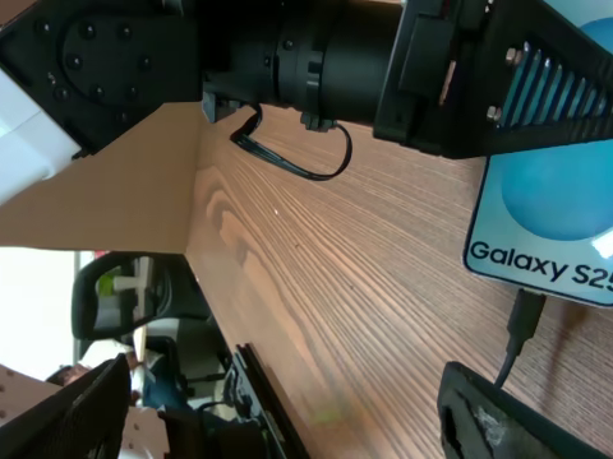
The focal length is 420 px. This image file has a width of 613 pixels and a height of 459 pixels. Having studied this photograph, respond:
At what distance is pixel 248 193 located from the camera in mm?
582

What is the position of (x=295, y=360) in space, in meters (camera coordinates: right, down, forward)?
(-0.012, 0.143, 0.454)

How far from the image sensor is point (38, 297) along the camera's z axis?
2542 mm

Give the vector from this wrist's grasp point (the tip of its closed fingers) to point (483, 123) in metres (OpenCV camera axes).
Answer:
(0.073, -0.076, 0.068)

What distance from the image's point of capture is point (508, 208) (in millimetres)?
216

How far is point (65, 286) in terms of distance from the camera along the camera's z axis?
2.598 meters

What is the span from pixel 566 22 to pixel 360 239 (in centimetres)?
22.5

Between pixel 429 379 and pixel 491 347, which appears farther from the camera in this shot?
pixel 429 379

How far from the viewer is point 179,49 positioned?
0.533 feet

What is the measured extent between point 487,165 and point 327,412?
11.06 inches

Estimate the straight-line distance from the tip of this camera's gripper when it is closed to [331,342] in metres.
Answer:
0.309

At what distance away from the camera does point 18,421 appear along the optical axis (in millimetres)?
61

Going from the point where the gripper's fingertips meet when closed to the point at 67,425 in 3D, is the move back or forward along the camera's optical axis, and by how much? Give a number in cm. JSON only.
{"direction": "back", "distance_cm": 2.9}

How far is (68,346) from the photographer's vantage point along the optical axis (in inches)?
107.05

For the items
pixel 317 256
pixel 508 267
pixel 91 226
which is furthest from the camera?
pixel 91 226

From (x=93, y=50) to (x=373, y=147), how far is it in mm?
233

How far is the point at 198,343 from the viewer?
253.0 cm

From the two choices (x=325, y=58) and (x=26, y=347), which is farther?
(x=26, y=347)

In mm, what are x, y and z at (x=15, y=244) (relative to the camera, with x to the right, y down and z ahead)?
(-542, 27, 739)

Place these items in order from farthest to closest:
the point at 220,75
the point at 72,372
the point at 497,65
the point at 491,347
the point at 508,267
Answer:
1. the point at 72,372
2. the point at 491,347
3. the point at 508,267
4. the point at 220,75
5. the point at 497,65

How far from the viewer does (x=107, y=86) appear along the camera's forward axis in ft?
0.530

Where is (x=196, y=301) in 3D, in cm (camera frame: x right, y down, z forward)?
(-42.7, 27.9, 157.9)

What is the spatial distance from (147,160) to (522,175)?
2.363 ft

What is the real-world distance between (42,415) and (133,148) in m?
0.782

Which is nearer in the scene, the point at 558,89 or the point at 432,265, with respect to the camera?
the point at 558,89

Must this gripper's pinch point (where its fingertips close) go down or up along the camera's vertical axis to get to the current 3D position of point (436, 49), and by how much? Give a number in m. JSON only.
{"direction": "up", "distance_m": 0.098}
